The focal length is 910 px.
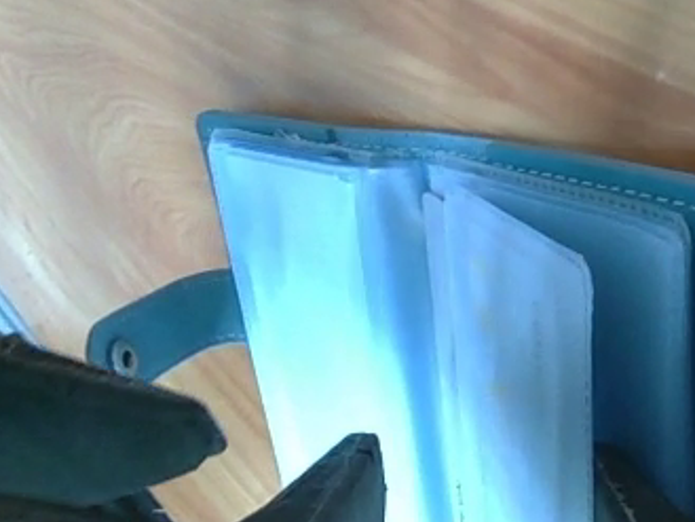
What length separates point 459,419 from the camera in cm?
16.7

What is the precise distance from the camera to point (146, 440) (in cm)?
16.1

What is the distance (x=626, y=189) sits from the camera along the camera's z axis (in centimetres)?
12.4

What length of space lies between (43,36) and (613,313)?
0.863ft

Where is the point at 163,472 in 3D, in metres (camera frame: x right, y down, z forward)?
(-0.032, 0.038, 0.165)

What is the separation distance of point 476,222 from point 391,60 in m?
0.038

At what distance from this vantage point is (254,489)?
0.304 metres

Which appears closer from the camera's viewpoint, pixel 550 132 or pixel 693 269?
pixel 693 269

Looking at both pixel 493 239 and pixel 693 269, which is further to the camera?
pixel 493 239

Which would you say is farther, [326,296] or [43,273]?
[43,273]

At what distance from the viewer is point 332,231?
0.179m

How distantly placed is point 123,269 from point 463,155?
8.42 inches

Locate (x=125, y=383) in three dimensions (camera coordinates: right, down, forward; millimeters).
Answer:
(-37, 21, 161)

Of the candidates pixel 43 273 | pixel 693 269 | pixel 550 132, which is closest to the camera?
pixel 693 269

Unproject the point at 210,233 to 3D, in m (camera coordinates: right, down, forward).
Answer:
(-0.037, -0.007, 0.265)

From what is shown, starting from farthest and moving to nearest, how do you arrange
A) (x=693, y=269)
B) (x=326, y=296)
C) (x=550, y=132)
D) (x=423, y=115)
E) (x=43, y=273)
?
(x=43, y=273) → (x=326, y=296) → (x=423, y=115) → (x=550, y=132) → (x=693, y=269)

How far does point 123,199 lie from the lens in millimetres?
319

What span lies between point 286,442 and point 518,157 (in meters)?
0.108

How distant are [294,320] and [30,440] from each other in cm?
6.2

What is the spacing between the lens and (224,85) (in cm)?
22.9

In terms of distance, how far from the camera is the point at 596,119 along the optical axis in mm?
129

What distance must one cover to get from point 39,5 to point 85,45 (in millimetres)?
39

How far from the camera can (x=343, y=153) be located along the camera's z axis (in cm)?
18.0
